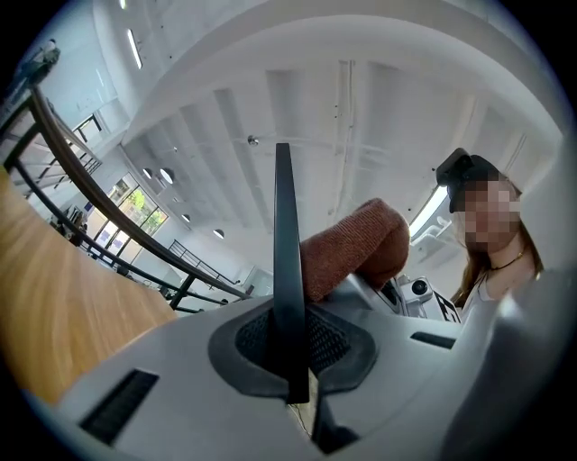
the surface at (x=237, y=119) camera range (cm) ... 247
the surface at (x=265, y=157) or the surface at (x=266, y=116) farther away ... surface at (x=265, y=157)
distance camera to the surface at (x=227, y=121) (cm) ... 255
the surface at (x=325, y=159) depth (from camera) (cm) ... 234
